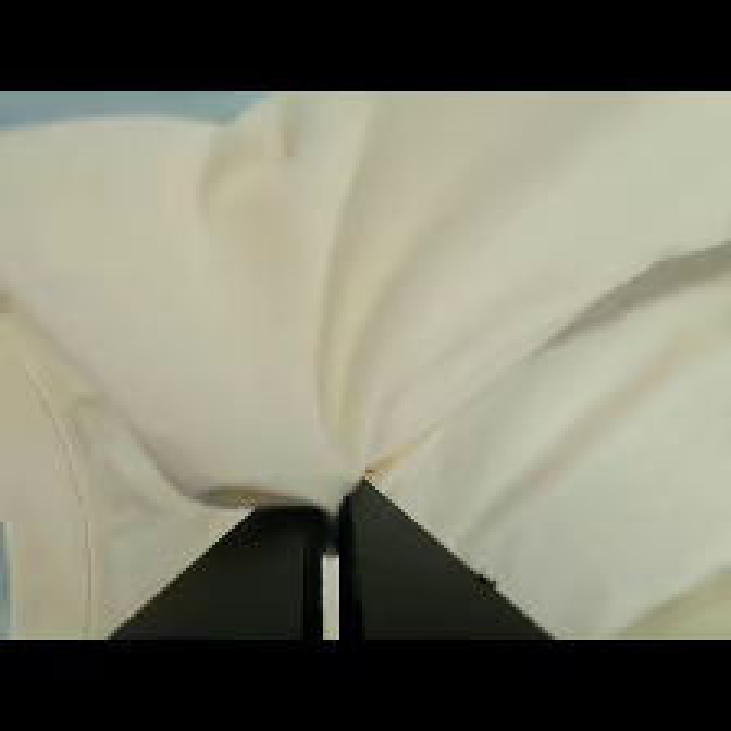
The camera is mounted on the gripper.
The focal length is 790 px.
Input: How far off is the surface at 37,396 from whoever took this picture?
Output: 24.6 cm.
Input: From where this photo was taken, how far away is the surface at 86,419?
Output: 25.6 cm.
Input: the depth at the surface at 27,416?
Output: 24.6 cm.
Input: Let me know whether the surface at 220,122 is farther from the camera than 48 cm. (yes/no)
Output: No.
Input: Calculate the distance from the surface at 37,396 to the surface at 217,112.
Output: 10.5 cm.
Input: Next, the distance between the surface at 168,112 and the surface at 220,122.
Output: 1.6 cm.
